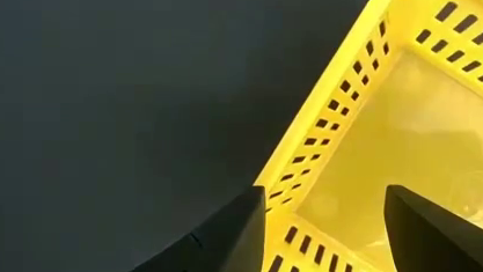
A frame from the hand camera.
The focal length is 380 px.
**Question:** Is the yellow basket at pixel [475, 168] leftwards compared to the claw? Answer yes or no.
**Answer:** No.

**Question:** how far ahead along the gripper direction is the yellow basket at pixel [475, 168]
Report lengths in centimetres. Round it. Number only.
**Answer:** 6

